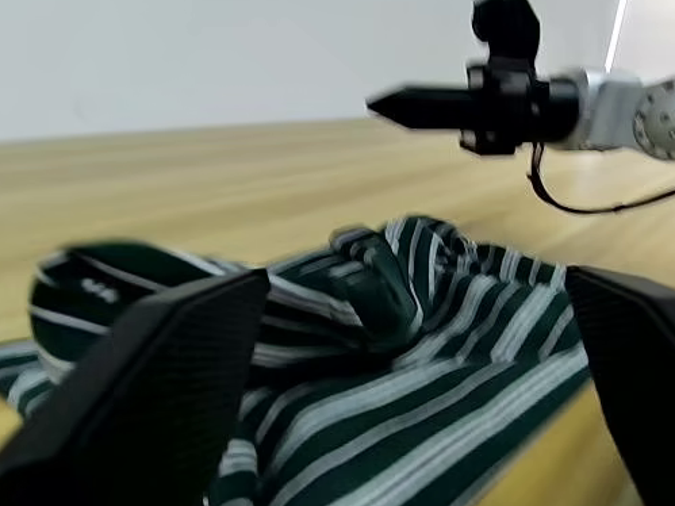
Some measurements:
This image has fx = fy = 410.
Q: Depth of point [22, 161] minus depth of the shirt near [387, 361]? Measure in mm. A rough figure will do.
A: Approximately 363 mm.
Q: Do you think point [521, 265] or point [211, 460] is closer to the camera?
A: Point [211, 460].
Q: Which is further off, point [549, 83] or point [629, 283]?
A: Point [549, 83].
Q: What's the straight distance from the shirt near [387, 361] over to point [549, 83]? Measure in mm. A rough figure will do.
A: Approximately 232 mm.
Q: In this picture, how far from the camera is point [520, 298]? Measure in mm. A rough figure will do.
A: Approximately 254 mm.
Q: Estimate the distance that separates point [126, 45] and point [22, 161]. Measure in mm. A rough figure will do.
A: Approximately 222 mm.
